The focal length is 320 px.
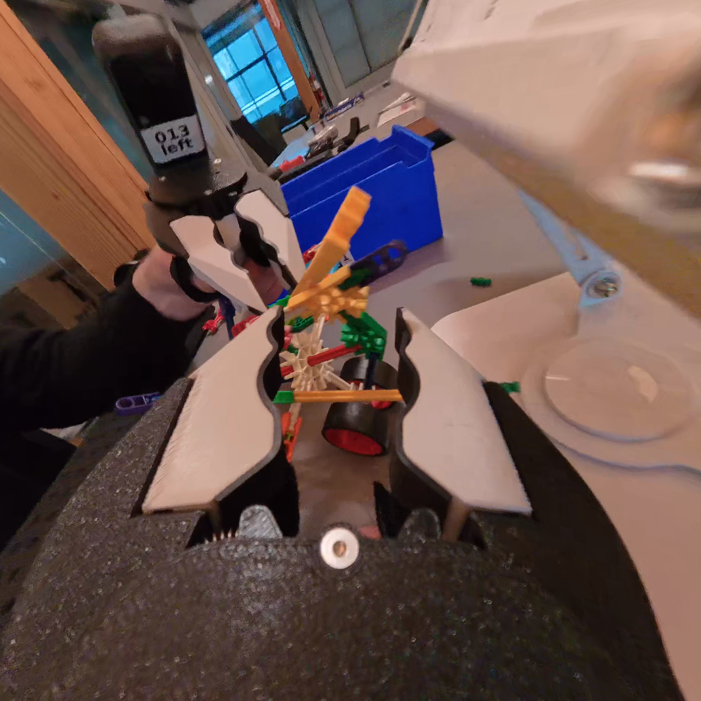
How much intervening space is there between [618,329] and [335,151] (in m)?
0.809

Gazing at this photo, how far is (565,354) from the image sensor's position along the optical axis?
19.9 centimetres

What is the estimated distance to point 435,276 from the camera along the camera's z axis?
33.6 centimetres

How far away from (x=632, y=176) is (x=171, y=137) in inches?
11.08

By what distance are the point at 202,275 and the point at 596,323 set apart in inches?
9.97

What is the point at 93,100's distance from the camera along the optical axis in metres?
2.897

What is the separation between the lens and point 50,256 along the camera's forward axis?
1.886m

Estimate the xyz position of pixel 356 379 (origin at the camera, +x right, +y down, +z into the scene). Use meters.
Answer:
(0.003, 0.018, 0.199)

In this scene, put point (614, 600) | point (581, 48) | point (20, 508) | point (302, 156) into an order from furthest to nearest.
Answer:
1. point (302, 156)
2. point (20, 508)
3. point (614, 600)
4. point (581, 48)

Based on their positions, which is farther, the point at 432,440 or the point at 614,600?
the point at 432,440

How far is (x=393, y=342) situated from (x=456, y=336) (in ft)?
0.182

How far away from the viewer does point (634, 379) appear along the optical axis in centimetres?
17.3

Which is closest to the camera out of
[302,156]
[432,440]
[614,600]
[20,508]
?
[614,600]

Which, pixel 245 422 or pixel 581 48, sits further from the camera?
pixel 245 422

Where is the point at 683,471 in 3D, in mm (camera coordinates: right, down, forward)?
(146, 53, 145)

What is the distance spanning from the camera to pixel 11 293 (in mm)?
2119

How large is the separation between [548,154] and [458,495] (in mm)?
58

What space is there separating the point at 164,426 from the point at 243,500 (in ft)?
0.092

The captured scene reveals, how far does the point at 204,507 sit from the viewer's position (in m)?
0.061

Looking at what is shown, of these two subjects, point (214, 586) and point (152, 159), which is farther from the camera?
point (152, 159)

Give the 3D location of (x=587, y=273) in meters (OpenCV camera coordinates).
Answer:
(0.151, -0.050, 0.207)

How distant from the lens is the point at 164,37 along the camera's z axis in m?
0.172

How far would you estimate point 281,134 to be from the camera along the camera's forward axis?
4.658 meters
